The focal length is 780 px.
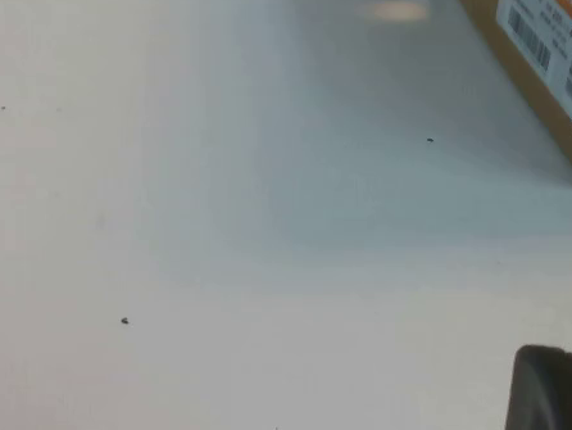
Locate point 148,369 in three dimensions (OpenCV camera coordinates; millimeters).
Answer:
(-46, 51, 258)

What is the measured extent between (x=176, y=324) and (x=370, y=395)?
2.85 inches

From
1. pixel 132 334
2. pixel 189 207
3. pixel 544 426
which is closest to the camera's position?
pixel 544 426

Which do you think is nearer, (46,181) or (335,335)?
(335,335)

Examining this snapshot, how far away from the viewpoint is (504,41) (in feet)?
1.352

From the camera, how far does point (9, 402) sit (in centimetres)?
24.7

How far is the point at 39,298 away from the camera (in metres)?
0.281

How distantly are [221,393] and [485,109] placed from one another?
0.207m

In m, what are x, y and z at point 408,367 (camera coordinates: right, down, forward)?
(0.041, 0.052, 0.261)

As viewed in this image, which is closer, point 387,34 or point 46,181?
point 46,181

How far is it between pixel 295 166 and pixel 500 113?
0.355ft

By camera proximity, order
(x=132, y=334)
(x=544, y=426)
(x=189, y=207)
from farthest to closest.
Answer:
(x=189, y=207), (x=132, y=334), (x=544, y=426)

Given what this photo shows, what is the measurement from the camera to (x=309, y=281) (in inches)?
11.45

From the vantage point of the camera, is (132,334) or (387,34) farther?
(387,34)

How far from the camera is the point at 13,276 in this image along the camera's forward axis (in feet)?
0.949

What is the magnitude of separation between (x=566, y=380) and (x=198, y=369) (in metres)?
0.175

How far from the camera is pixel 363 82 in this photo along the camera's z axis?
0.399 m

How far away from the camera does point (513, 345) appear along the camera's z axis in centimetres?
27.0

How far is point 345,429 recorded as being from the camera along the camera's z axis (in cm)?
24.2

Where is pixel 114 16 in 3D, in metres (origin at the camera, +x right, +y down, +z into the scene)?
(-0.097, -0.112, 0.446)

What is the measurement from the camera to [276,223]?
1.033 ft

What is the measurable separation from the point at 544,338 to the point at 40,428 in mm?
171

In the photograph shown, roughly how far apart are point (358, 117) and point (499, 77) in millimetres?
84
